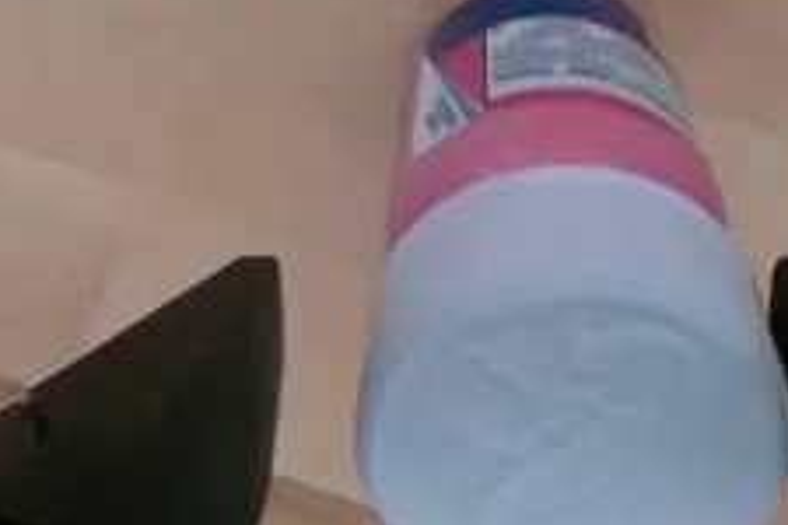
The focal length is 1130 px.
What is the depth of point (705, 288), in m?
0.093
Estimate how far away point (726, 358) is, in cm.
9.0
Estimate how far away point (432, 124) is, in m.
0.124
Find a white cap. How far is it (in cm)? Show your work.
Position in the image: (572, 386)
Edge pixels: (365, 388), (782, 388)
Apparent span = 782 - 365 = 417 px
True span ≈ 3.5 cm
Distance from the camera = focal length × true span / apparent span = 1130 × 3.5 / 417 = 9.5 cm
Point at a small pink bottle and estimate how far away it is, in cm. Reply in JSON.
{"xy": [551, 295], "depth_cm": 9.0}
